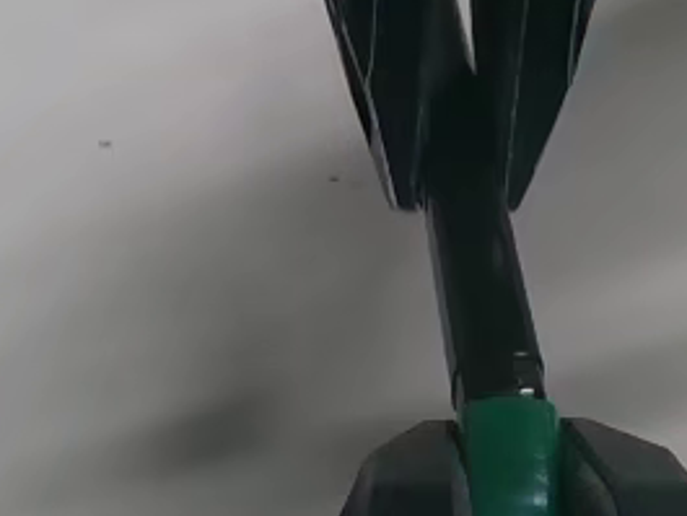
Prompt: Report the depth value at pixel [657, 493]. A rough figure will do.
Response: 0.08 meters.

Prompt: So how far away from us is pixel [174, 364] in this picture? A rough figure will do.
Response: 0.21 meters.

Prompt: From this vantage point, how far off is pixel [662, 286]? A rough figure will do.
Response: 0.18 meters.

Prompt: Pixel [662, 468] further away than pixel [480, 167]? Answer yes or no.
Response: No.

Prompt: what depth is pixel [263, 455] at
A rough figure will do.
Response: 0.19 meters.

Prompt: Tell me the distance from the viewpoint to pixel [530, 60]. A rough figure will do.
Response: 0.12 meters.

